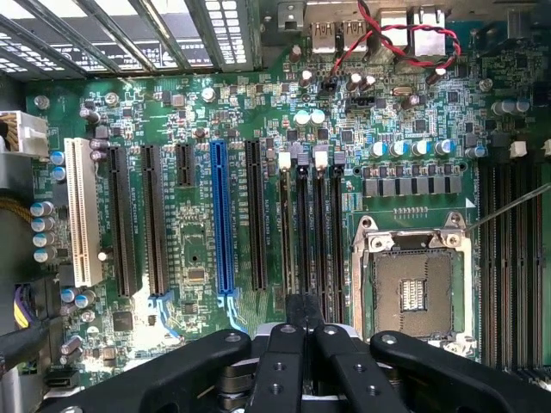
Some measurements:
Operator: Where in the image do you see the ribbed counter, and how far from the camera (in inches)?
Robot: Not visible
